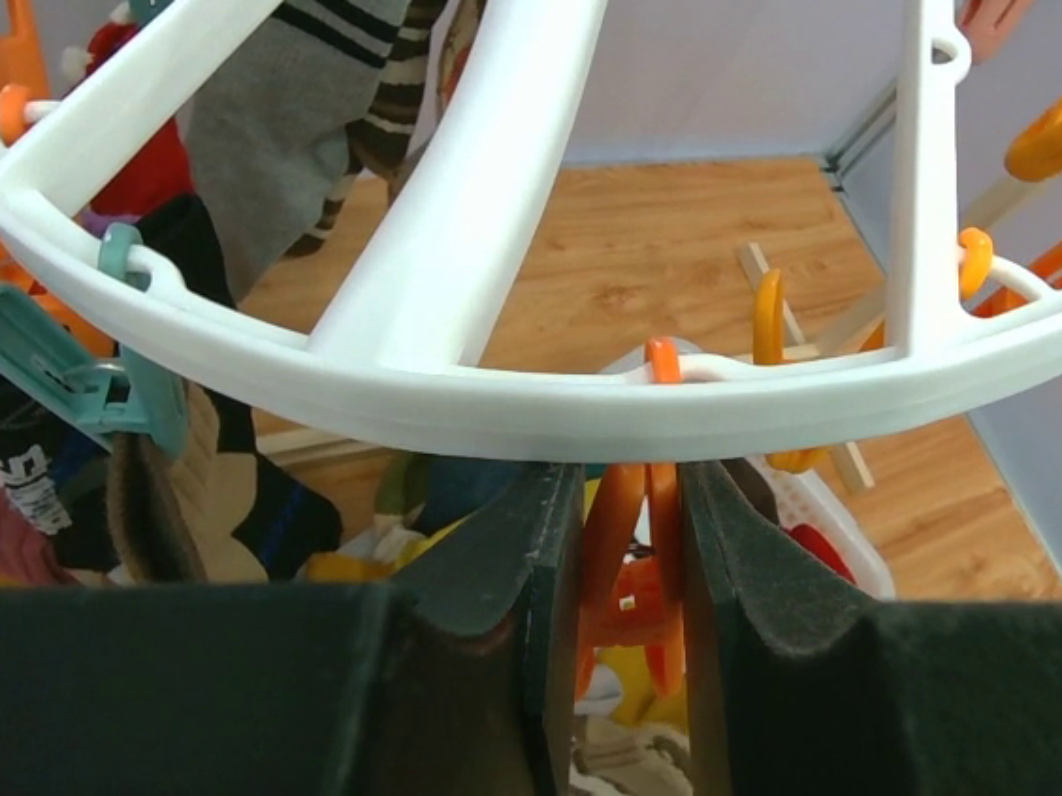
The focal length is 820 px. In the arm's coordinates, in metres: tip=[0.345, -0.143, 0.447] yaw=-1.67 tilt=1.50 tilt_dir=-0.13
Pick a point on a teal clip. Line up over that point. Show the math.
Teal clip: at (93, 405)
Going straight down, the gripper lands at: (340, 770)
Offset right in the picture ≈ -0.104 m
Offset up in the picture ≈ 0.024 m
Picture right, in the arm's axes = (cos(yaw), sin(yaw)) = (cos(-1.67), sin(-1.67)) = (-0.099, -0.995)
Picture up, in the arm's axes = (-sin(yaw), cos(yaw)) = (0.995, -0.099)
Move = offset right × picture right + offset up × picture up = -0.104 × (-0.099, -0.995) + 0.024 × (0.995, -0.099) = (0.034, 0.101) m
Goal = tip + move = (0.345, -0.143) + (0.034, 0.101) = (0.379, -0.042) m
Length of the move = √(0.034² + 0.101²) = 0.107 m
Lined up before the move (within 0.02 m)? 0.107 ≥ 0.02, so no
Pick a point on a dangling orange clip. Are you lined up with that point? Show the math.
Dangling orange clip: at (10, 51)
Going straight down, the gripper lands at: (340, 770)
Offset right in the picture ≈ -0.127 m
Offset up in the picture ≈ 0.064 m
Picture right, in the arm's axes = (cos(yaw), sin(yaw)) = (cos(-1.67), sin(-1.67)) = (-0.099, -0.995)
Picture up, in the arm's axes = (-sin(yaw), cos(yaw)) = (0.995, -0.099)
Move = offset right × picture right + offset up × picture up = -0.127 × (-0.099, -0.995) + 0.064 × (0.995, -0.099) = (0.076, 0.120) m
Goal = tip + move = (0.345, -0.143) + (0.076, 0.120) = (0.421, -0.023) m
Length of the move = √(0.076² + 0.120²) = 0.142 m
Lined up (within 0.02 m)? 0.142 ≥ 0.02, so no
